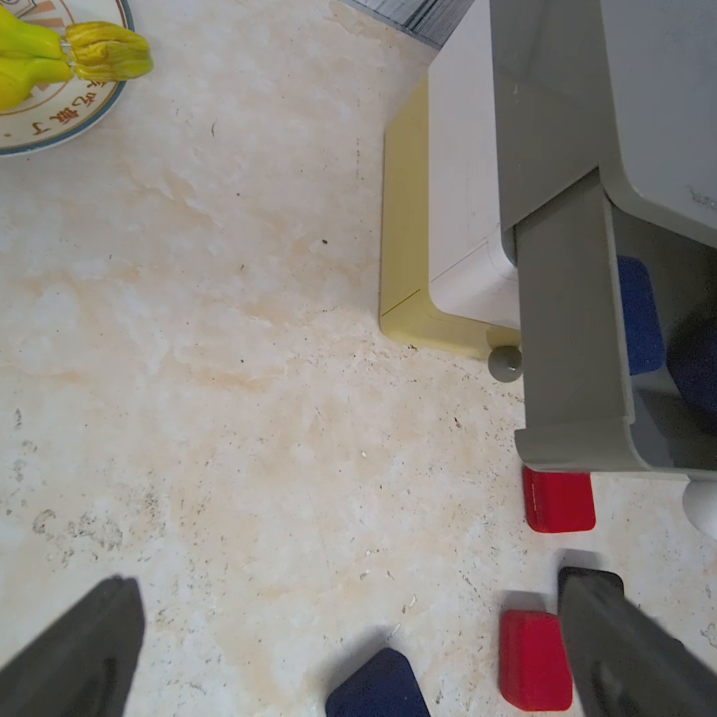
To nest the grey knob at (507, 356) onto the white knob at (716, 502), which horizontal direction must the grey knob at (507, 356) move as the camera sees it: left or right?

right

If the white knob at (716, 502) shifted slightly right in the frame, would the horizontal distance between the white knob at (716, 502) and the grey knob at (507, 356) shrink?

no

